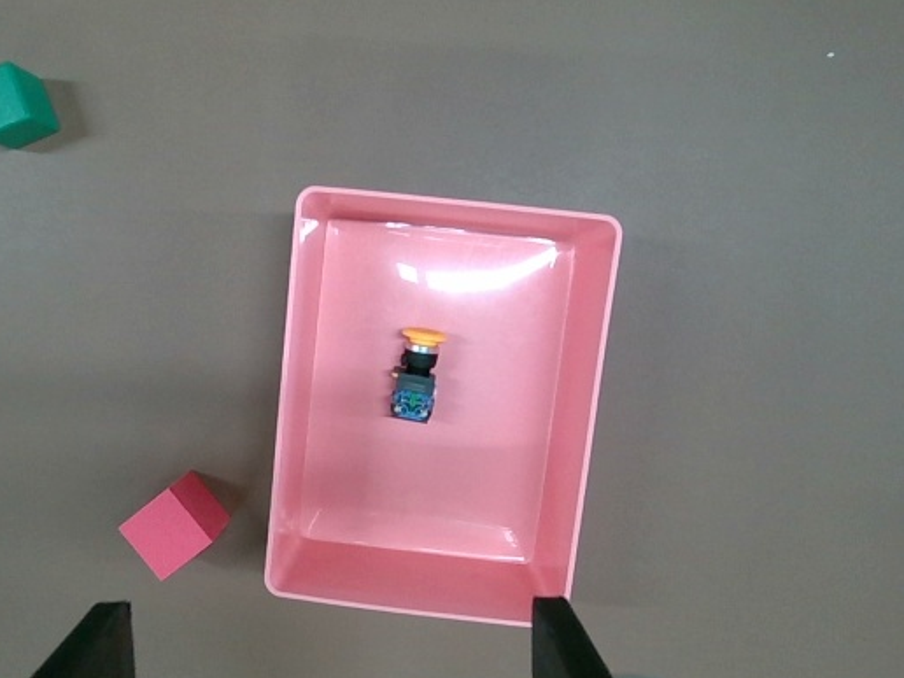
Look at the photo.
Which way the pink bin located at column 445, row 517 moves to reach the pink-red cube located at column 176, row 526, left or right in the image: left.
Sliding the pink-red cube located at column 176, row 526 over to the green cube located at column 13, row 114 would move it in the image in this vertical direction: up.
If the robot picked up the pink-red cube located at column 176, row 526, it would carry it to the green cube located at column 13, row 114 by moving it to the left in the frame.
The pink bin located at column 445, row 517 is the target; the vertical direction the green cube located at column 13, row 114 needs to travel in the image is down.
